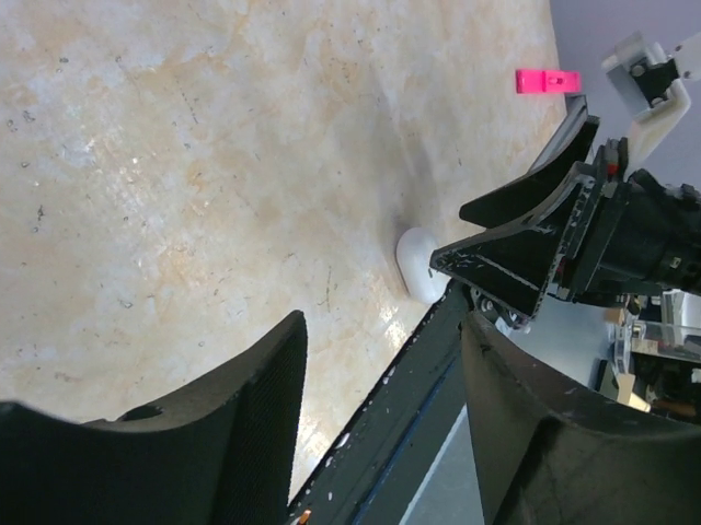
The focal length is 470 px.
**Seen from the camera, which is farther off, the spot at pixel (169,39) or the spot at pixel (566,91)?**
The spot at pixel (566,91).

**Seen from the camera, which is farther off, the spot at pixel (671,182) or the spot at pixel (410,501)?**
The spot at pixel (671,182).

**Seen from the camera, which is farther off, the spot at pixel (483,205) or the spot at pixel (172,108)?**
The spot at pixel (483,205).

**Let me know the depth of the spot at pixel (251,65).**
About 26.9 cm.

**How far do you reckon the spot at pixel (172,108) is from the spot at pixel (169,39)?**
About 3.3 cm.

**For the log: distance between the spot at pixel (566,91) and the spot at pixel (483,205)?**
About 31.3 cm.

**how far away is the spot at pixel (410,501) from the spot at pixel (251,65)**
About 36.6 cm.

